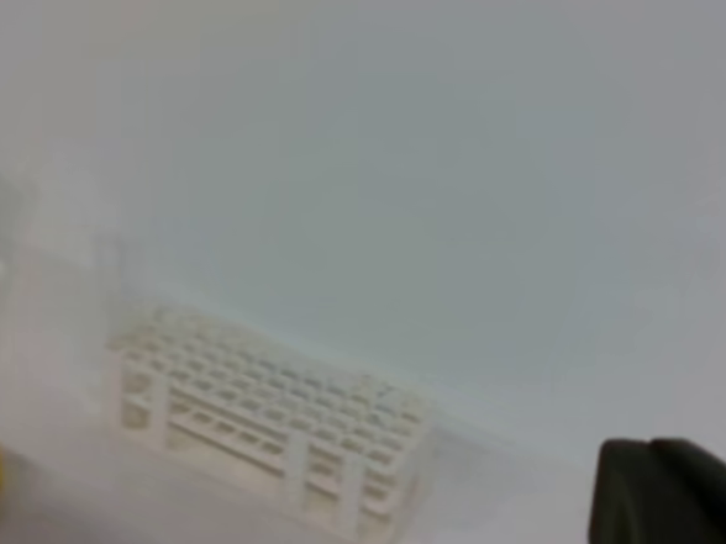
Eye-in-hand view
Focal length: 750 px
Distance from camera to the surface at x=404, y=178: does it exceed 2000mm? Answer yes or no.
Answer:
No
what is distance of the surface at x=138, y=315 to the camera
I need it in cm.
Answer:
Depth: 76.9cm.
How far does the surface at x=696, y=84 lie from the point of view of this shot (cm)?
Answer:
It's 51.3cm away.
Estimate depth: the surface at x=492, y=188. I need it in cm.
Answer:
59.6cm, roughly.
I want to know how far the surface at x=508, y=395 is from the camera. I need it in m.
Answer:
Maybe 0.634m.
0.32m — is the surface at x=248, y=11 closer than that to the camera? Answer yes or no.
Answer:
No
